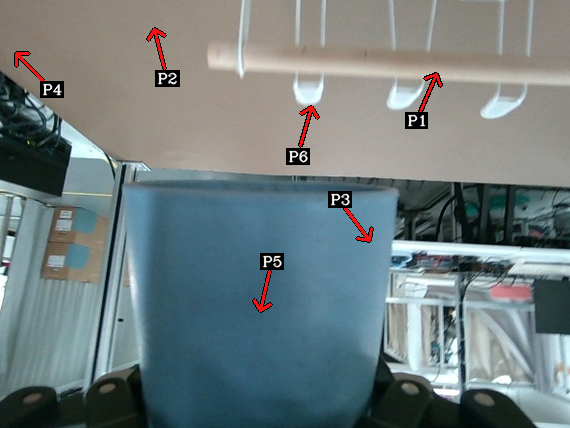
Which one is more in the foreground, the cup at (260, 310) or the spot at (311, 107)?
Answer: cup at (260, 310)
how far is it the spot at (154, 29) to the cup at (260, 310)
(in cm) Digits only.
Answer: 45.0
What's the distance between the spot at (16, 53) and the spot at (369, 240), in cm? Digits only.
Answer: 60.1
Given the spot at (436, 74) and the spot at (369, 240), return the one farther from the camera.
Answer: spot at (436, 74)
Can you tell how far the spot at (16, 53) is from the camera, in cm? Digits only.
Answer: 50.3
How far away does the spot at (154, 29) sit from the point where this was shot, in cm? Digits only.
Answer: 43.8
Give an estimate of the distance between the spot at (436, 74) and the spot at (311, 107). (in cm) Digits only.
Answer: 40.6
